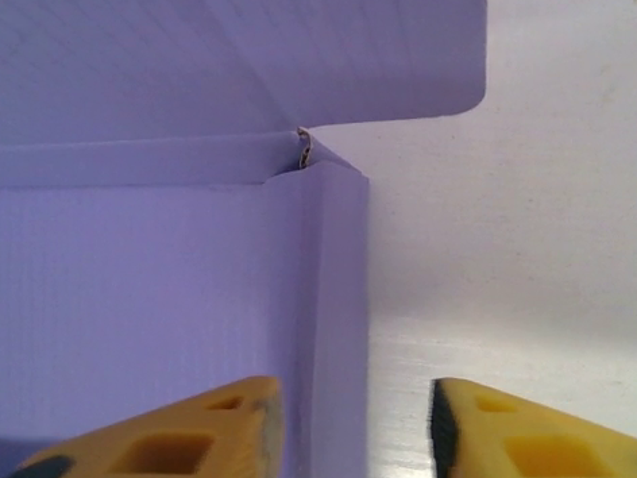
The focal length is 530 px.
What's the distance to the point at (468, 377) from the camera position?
The camera is 14.0 centimetres from the point at (468, 377).

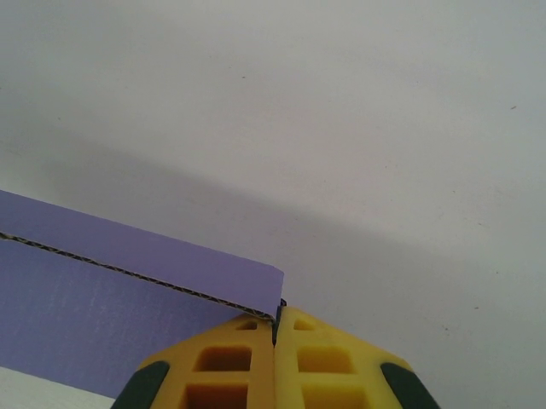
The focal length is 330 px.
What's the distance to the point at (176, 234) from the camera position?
The camera is 23.0 centimetres from the point at (176, 234).

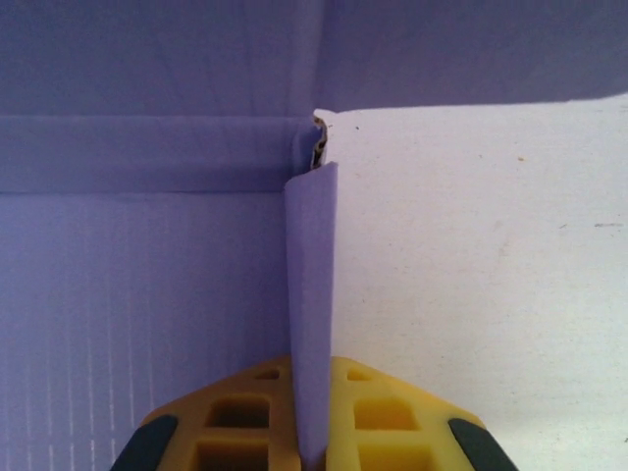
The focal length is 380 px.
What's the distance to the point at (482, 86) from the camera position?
The camera is 10.1 centimetres from the point at (482, 86).

